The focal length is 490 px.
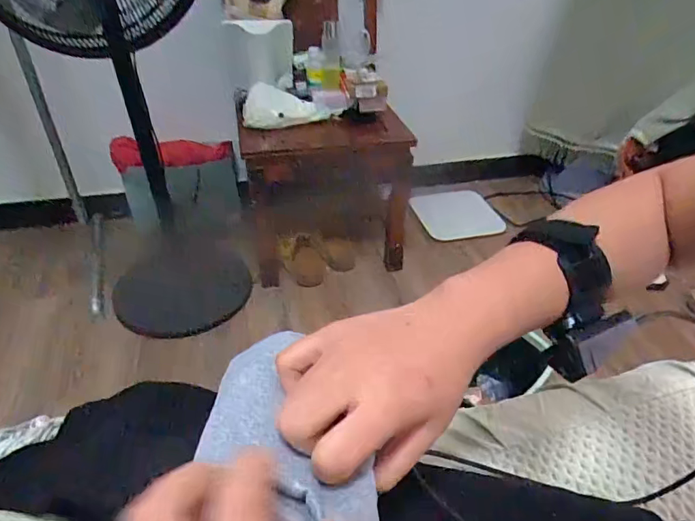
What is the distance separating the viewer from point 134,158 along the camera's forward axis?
1.503 metres

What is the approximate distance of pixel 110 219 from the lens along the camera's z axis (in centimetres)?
164.9

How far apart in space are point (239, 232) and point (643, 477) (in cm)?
121.7

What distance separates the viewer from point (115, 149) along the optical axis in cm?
146.3

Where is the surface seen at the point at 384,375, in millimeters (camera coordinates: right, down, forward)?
(20, 62, 265)

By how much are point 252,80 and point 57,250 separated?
81.1 cm

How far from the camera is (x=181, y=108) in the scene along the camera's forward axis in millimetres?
1452

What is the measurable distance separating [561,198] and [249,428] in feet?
5.983

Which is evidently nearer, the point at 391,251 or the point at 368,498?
the point at 368,498

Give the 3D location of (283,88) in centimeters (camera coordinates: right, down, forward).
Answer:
(-17.4, -46.5, 133.3)

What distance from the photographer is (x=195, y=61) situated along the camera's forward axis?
1289mm

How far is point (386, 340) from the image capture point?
28.6cm

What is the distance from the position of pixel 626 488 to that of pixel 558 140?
5.355 feet

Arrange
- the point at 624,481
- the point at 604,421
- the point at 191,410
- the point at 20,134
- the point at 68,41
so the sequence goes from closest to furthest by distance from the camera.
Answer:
the point at 624,481 < the point at 604,421 < the point at 191,410 < the point at 68,41 < the point at 20,134

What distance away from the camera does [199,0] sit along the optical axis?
41.83 inches

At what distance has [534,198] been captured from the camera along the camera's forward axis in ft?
6.769

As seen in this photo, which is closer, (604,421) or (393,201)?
(604,421)

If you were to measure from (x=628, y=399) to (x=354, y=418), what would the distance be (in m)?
0.448

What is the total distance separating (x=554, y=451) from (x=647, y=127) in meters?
1.476

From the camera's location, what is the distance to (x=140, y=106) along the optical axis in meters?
1.076

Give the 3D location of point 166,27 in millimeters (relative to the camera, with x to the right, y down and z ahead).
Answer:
(-412, -530, 1117)

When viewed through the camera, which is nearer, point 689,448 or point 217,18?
point 689,448

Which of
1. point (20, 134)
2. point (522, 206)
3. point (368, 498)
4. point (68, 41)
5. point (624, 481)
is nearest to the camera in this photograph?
point (368, 498)
